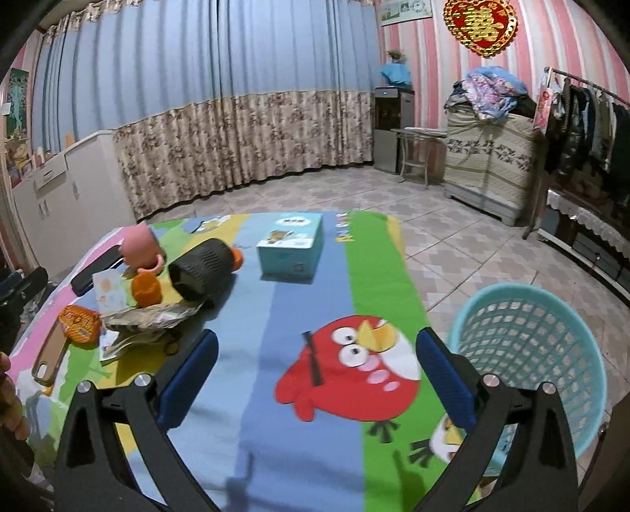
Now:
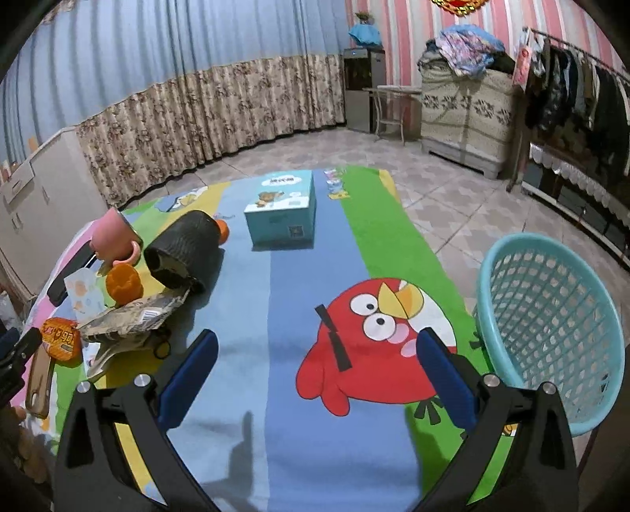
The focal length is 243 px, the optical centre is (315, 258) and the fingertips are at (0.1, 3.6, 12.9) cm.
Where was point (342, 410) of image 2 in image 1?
[309, 417]
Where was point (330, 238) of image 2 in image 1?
[328, 276]
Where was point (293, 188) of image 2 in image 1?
[301, 229]
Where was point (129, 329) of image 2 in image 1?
[148, 325]
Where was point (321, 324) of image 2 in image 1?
[305, 347]
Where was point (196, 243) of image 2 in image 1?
[213, 267]
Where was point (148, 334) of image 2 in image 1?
[164, 331]
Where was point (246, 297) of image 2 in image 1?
[248, 317]
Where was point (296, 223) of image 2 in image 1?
[300, 260]
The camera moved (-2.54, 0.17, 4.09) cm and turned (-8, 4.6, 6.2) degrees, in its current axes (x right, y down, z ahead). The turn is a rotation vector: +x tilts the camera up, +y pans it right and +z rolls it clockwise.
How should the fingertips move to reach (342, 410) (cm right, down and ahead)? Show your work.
Same point in image 1: (309, 417)
Lens distortion: too large to triangulate
Depth by eye ≈ 13.9 cm
Right of the camera ≈ 1.8 cm
Down from the camera ≈ 10.1 cm
Offset = (right, down, depth) - fingertips = (1.8, 10.1, 13.9) - (0.1, 3.6, 12.9) = (1.7, 6.5, 1.0) cm
Is that point where the fingertips would close? no
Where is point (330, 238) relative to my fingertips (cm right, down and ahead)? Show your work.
Same point in image 1: (328, 276)
Lens distortion: small
Without the rotation = (328, 276) rotated by (8, -4.6, -6.2) degrees = (309, 242)
Disparity in x = 309 - 330 = -21 px
Pixels from centre = 309 - 315 = -6 px
Depth = (focal length × move right - pixels from centre × move ahead) / disparity = (243 × (-2.54) - (-6) × 4.09) / (-21) = (-617.22 - (-24.54)) / (-21) = -592.68 / (-21) = 28.2 cm
Right of the camera = (x - centre x) × depth / focal length = (330 - 315) × 28.2 / 243 = 1.7 cm
Down from the camera = (y - centre y) × depth / focal length = (238 - 258) × 28.2 / 243 = -2.3 cm
Offset = (right, down, depth) - fingertips = (1.7, -2.3, 28.2) - (0.1, 3.6, 12.9) = (1.6, -5.9, 15.3) cm
Is that point where the fingertips would close? no
